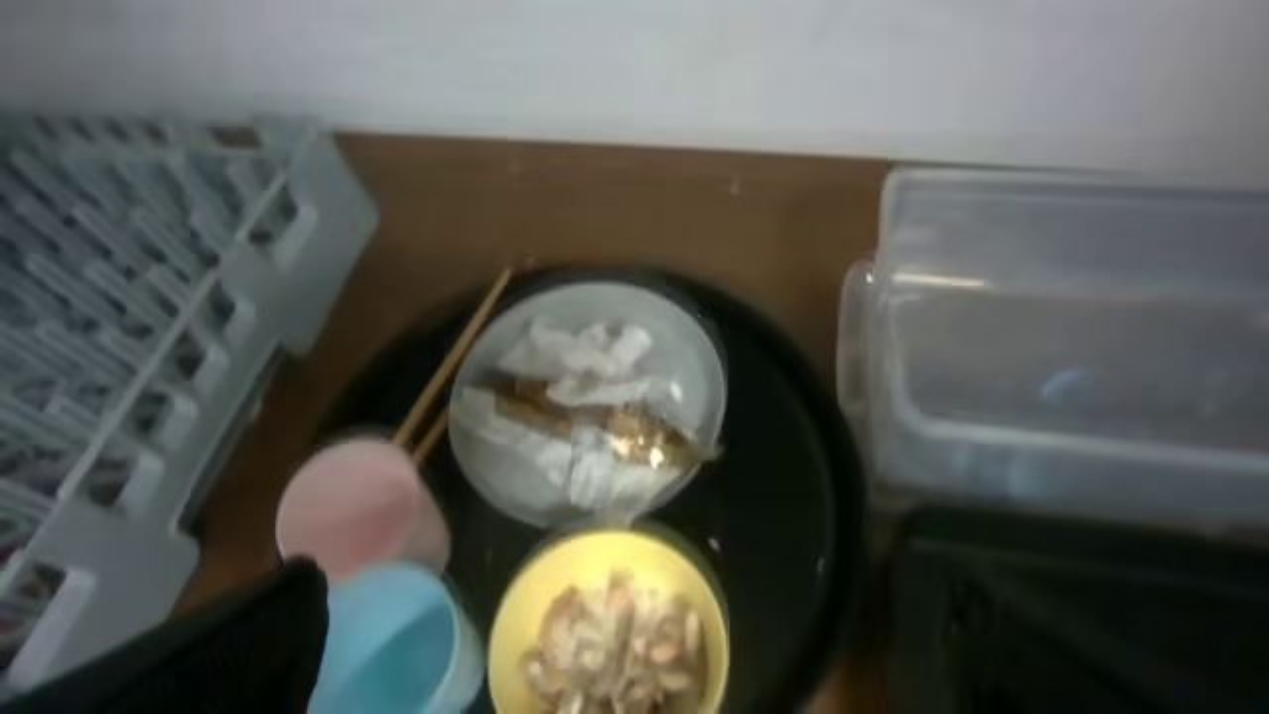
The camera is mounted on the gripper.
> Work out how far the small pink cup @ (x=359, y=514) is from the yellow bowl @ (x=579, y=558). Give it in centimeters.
11.9 cm
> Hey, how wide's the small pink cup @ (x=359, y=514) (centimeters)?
8.3 cm
